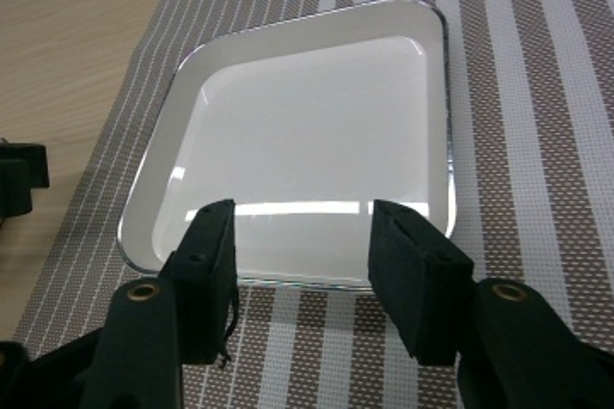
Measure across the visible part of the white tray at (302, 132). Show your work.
Real span ≈ 15.2 cm
Opposite edges: (144, 157), (447, 140)
Span in pixels = √((447 - 144)² + (157 - 140)²) = 303 px
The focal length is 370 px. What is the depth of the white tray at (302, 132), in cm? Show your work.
Depth = focal length × real span / span in pixels = 370 × 15.2 / 303 = 18.6 cm
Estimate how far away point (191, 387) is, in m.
0.152
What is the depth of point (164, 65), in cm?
27.0
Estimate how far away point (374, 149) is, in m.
0.172
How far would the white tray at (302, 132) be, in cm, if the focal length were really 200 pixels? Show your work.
Depth = focal length × real span / span in pixels = 200 × 15.2 / 303 = 10.0 cm
